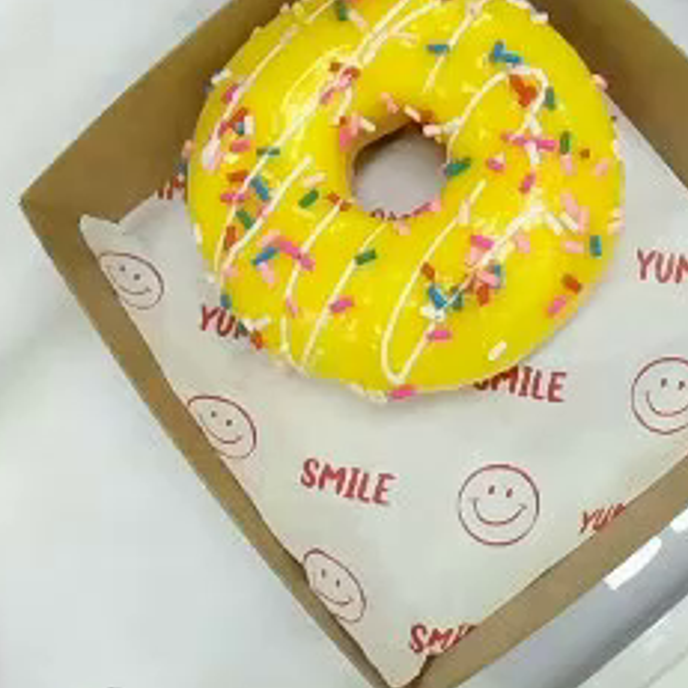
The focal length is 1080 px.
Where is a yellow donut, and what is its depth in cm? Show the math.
Location: (436, 299)
Edges: (211, 97), (600, 270)
Span in pixels = √((600 − 211)² + (270 − 97)²) = 426 px
True span ≈ 9.0 cm
Depth = focal length × true span ÷ span in pixels = 1080 × 9.0 ÷ 426 = 22.8 cm
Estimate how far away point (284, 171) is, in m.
0.218
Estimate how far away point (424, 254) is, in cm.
21.2
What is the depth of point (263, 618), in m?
0.242
